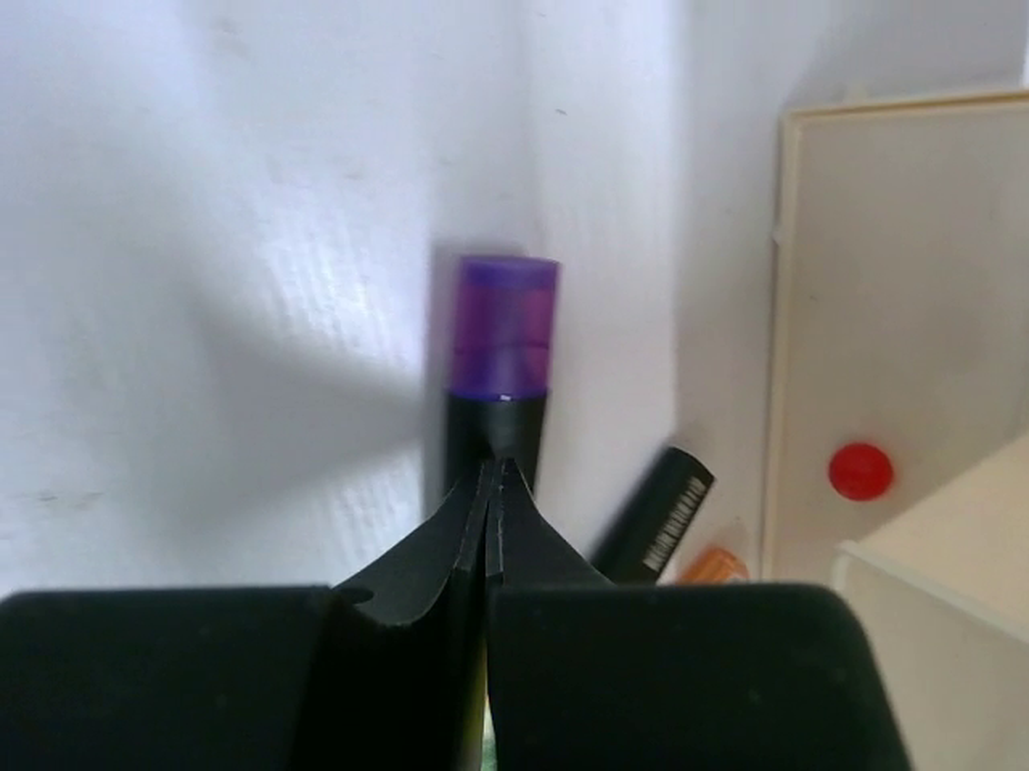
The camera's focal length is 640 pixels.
Query: Measured against the purple cap at pixel (505, 293), does the red knob sit left or right in the frame?
[a] left
[b] right
Result: b
Query: Robot gripper fingers open to 51mm: is the purple cap at pixel (505, 293) narrow enough to fit between them?
[a] No
[b] Yes
Result: b
Query: Quick one: in the image, is the purple cap at pixel (505, 293) down or up from the red knob?
[a] up
[b] down
Result: a
